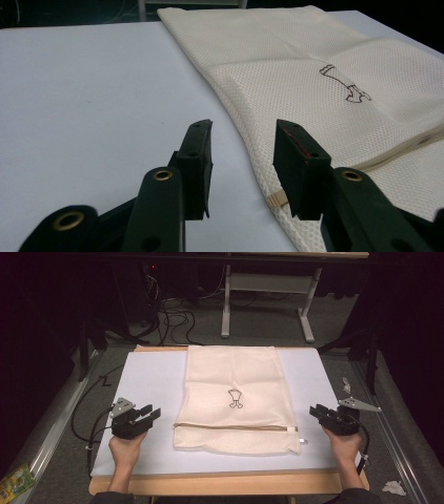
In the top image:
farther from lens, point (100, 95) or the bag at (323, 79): bag at (323, 79)
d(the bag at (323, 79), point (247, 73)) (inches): 4.5
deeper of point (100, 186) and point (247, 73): point (247, 73)
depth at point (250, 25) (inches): 16.1
